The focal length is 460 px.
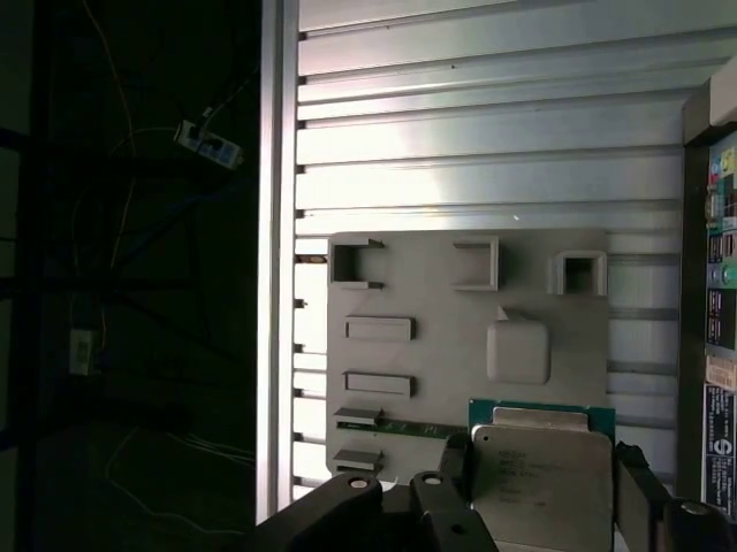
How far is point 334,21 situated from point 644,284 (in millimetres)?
330

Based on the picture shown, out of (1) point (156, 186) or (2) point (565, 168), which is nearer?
(2) point (565, 168)

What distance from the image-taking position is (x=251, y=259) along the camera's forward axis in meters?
1.31

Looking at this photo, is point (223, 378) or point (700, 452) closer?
point (700, 452)

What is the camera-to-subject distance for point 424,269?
1.200 feet

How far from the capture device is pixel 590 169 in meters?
0.34

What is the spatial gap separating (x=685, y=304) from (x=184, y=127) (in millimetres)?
1401

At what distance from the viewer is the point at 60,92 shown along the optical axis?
1.52 metres

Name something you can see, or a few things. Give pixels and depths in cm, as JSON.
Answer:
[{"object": "ribbed aluminium table", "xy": [461, 138], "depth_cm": 36.5}, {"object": "cpu", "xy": [537, 466], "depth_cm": 15.7}, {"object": "tray", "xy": [461, 334], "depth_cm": 35.8}]

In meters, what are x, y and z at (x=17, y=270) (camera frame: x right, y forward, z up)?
(-0.991, 1.282, 0.040)

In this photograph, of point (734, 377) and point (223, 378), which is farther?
point (223, 378)

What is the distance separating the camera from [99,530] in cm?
145.3

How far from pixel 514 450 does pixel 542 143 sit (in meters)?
0.27

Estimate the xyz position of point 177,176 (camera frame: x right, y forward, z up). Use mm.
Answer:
(-573, 1381, 330)

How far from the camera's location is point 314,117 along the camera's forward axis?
39.8cm

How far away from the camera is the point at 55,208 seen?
1.51 meters

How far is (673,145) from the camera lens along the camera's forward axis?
1.061ft

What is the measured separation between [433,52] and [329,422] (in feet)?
1.05
